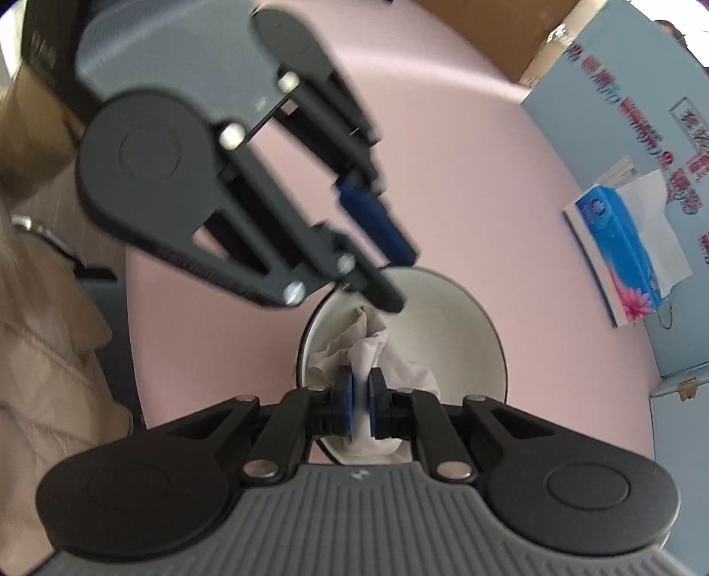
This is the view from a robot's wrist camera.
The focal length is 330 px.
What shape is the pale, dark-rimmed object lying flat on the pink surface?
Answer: Round, like a disc
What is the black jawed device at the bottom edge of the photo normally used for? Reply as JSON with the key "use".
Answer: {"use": "gripping and holding objects"}
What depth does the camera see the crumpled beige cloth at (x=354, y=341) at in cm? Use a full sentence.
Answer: From where the picture was taken, the crumpled beige cloth at (x=354, y=341) is about 14.3 centimeters away.
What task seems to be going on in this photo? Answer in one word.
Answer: Wiping
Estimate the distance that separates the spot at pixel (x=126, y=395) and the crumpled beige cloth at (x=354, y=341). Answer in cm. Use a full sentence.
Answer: The distance separating the spot at pixel (x=126, y=395) and the crumpled beige cloth at (x=354, y=341) is roughly 32.7 centimeters.
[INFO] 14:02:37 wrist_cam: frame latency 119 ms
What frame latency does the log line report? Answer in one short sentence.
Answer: The log line reports a frame latency of 119 ms.
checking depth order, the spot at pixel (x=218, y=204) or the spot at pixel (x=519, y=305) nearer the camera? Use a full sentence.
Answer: Depth-wise, of the spot at pixel (x=218, y=204) and the spot at pixel (x=519, y=305), the nearer is the spot at pixel (x=218, y=204).
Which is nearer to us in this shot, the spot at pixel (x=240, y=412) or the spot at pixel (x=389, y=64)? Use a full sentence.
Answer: Comparing how far the spot at pixel (x=240, y=412) and the spot at pixel (x=389, y=64) are from the camera, the nearer is the spot at pixel (x=240, y=412).
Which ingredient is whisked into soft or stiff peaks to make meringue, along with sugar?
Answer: Egg whites
